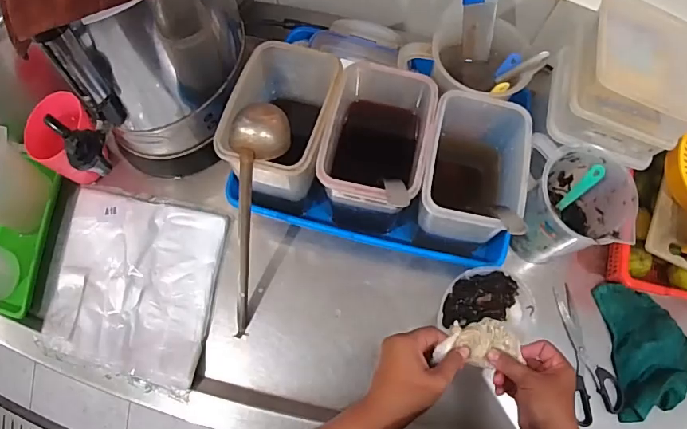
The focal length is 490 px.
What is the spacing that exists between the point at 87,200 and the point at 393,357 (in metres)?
0.49

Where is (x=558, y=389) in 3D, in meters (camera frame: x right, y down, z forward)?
(0.199, 0.170, 0.417)

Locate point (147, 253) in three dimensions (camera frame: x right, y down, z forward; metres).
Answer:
(-0.267, 0.048, 0.624)

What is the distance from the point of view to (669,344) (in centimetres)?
55.0

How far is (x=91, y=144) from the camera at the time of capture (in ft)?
1.48

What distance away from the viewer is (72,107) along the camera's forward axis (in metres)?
0.59

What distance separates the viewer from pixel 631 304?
59.2 cm

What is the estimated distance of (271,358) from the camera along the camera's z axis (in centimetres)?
59.7

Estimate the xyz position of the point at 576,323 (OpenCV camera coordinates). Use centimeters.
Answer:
(31.1, 15.0, 60.1)

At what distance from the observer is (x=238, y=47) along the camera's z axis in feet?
1.90

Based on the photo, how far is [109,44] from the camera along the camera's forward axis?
0.44 meters

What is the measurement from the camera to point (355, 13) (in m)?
0.77

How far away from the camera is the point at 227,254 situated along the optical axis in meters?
0.62
